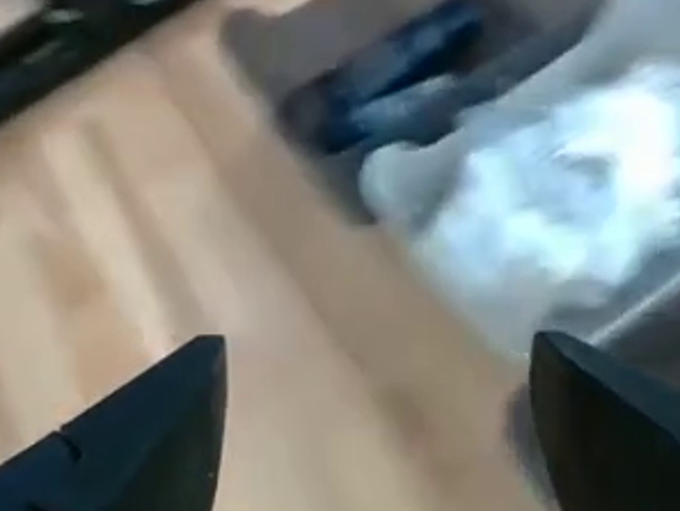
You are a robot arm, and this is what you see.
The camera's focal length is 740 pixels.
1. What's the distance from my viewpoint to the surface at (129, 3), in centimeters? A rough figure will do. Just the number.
55
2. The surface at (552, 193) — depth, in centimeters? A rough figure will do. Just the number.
37
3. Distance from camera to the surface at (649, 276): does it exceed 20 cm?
Yep
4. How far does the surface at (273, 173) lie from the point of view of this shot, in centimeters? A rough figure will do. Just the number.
48
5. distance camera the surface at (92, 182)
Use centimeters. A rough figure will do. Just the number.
51
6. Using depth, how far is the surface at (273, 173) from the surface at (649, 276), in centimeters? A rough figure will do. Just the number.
23
